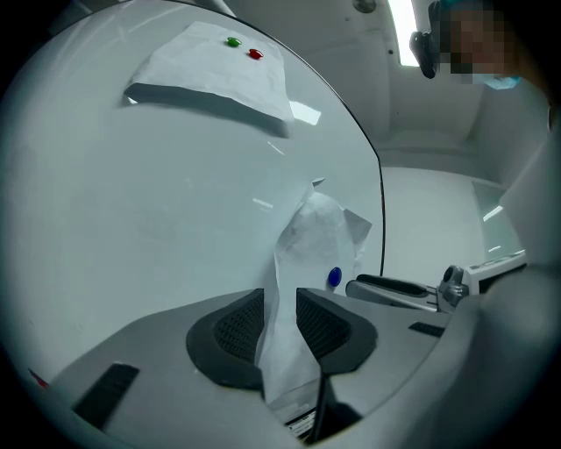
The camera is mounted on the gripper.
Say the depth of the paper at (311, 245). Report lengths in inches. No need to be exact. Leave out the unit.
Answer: 6
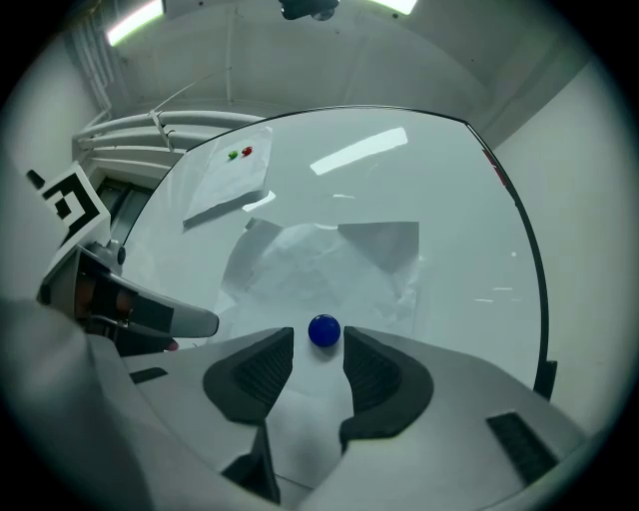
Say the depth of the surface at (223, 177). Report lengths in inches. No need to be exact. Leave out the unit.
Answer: 11
